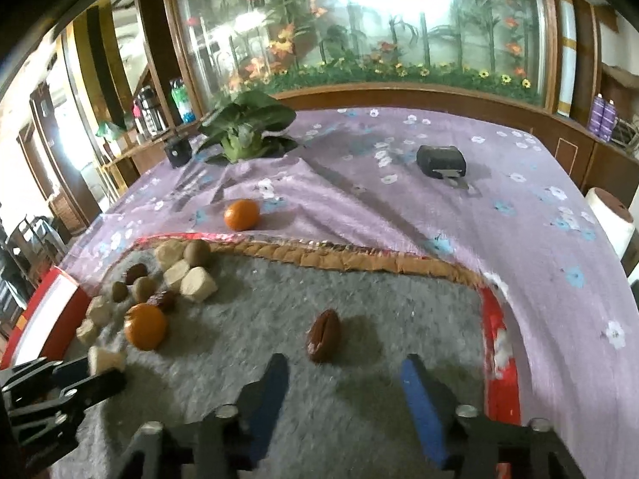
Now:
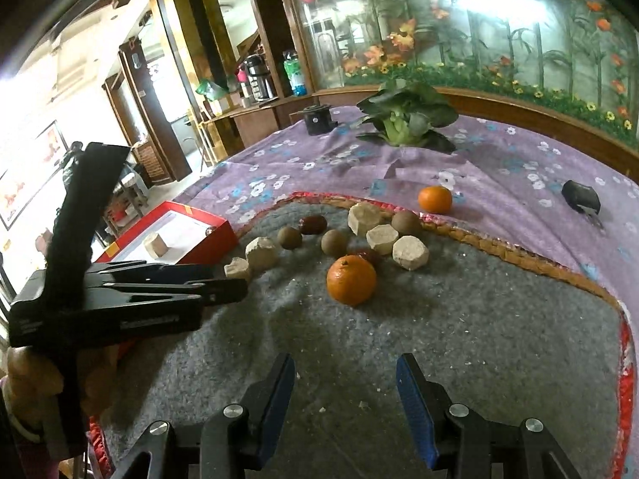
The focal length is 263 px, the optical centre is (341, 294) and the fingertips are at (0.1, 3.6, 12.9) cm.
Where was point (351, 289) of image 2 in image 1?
[137, 338]
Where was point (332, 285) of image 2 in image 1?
[128, 336]
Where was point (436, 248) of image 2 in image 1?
[228, 271]
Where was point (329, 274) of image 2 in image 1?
[125, 326]
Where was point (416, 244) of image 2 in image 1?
[199, 275]
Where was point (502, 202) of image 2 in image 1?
[320, 195]
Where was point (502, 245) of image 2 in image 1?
[301, 247]
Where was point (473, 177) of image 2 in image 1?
[291, 176]
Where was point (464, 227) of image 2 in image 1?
[262, 238]
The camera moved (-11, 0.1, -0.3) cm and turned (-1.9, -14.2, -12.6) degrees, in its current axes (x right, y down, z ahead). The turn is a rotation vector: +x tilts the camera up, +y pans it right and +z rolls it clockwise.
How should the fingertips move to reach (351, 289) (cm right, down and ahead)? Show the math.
Same point in image 1: (137, 338)
Lens distortion: too large to triangulate
Estimated depth ≈ 17.1 cm
Right of the camera = (x − centre x) × depth ÷ focal length = (351 − 341) × 17.1 ÷ 263 = 0.7 cm
Down from the camera = (y − centre y) × depth ÷ focal length = (289 − 294) × 17.1 ÷ 263 = -0.3 cm
Offset = (right, down, depth) − fingertips = (0.7, -0.3, 17.1) − (0.1, 3.6, 12.9) = (0.6, -3.9, 4.2) cm
Would closing now pinch that exact spot? no
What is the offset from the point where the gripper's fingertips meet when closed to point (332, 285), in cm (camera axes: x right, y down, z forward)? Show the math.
Same point in image 1: (128, 336)
Lens distortion: too large to triangulate
Estimated depth ≈ 17.7 cm
Right of the camera = (x − centre x) × depth ÷ focal length = (332 − 341) × 17.7 ÷ 263 = -0.6 cm
Down from the camera = (y − centre y) × depth ÷ focal length = (285 − 294) × 17.7 ÷ 263 = -0.6 cm
Offset = (right, down, depth) − fingertips = (-0.6, -0.6, 17.7) − (0.1, 3.6, 12.9) = (-0.7, -4.2, 4.8) cm
Would closing now pinch that exact spot? no
